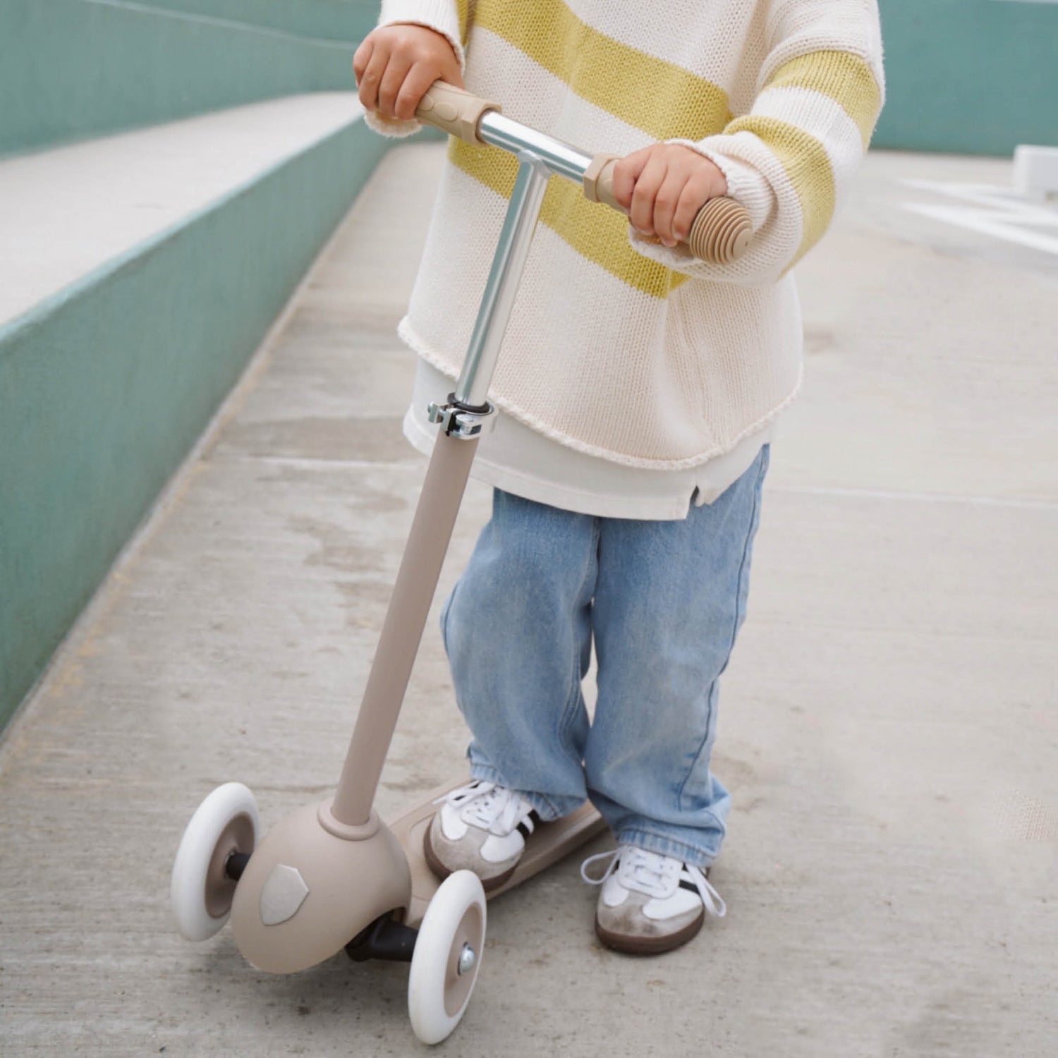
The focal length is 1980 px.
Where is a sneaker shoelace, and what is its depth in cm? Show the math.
Location: (654, 875)
Endpoints: (588, 857), (726, 905)
Apparent span = √((726 − 588)² + (905 − 857)²) = 146 px
Real span ≈ 11.0 cm
Distance = focal length × real span ÷ apparent span = 1980 × 11.0 ÷ 146 = 149.2 cm
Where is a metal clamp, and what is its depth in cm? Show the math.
Location: (463, 419)
Endpoints: (427, 414), (495, 423)
Apparent span = √((495 − 427)² + (423 − 414)²) = 69 px
Real span ≈ 4.4 cm
Distance = focal length × real span ÷ apparent span = 1980 × 4.4 ÷ 69 = 126.3 cm
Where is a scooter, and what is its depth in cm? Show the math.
Location: (348, 837)
Endpoints: (311, 963), (563, 148)
Apparent span = √((563 − 311)² + (963 − 148)²) = 853 px
Real span ≈ 56.8 cm
Distance = focal length × real span ÷ apparent span = 1980 × 56.8 ÷ 853 = 131.8 cm
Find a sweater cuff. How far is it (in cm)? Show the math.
Location: (738, 177)
Endpoints: (704, 140), (770, 215)
Apparent span = √((770 − 704)² + (215 − 140)²) = 100 px
Real span ≈ 5.9 cm
Distance = focal length × real span ÷ apparent span = 1980 × 5.9 ÷ 100 = 116.8 cm
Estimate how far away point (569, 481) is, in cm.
136.3
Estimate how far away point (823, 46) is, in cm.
123.4
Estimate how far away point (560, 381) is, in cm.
133.4
